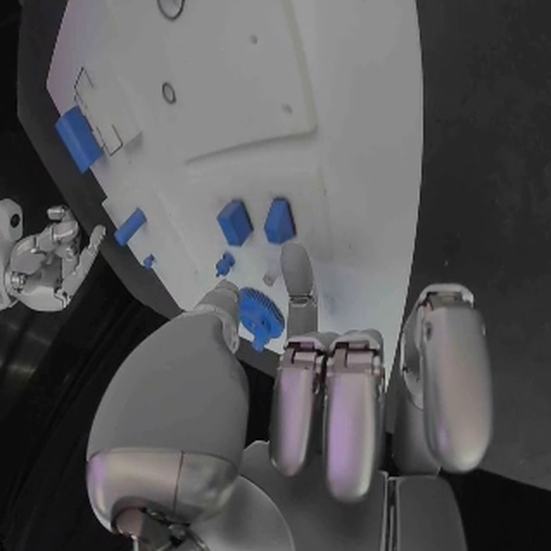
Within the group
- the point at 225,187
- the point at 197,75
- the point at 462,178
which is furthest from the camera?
the point at 225,187

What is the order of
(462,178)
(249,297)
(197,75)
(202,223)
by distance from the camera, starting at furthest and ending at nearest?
1. (249,297)
2. (202,223)
3. (197,75)
4. (462,178)

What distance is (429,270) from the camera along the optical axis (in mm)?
125

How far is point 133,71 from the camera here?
0.134 meters

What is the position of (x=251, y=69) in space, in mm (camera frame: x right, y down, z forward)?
(-10, -79, 97)

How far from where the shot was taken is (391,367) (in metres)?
0.190

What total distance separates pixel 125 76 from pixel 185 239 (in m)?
0.146

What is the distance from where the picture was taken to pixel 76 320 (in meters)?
1.023

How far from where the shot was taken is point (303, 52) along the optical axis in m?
0.087

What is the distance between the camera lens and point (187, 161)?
0.171 metres

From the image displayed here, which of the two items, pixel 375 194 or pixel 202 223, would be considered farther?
pixel 202 223

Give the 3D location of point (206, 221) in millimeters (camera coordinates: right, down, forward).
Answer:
(-59, -38, 196)

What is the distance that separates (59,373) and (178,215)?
53.77 inches

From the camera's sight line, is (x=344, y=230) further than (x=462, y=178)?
Yes

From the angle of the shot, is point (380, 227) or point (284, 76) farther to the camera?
point (380, 227)

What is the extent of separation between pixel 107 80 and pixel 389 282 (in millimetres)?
245

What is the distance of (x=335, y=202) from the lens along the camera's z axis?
130 mm

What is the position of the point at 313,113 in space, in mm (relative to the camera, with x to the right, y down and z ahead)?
(18, -62, 103)

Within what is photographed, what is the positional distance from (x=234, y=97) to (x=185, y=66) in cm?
3.5

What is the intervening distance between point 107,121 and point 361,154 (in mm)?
197

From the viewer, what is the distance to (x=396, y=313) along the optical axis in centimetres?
15.2

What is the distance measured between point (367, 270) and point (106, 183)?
1.092ft

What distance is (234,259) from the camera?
22.4 cm
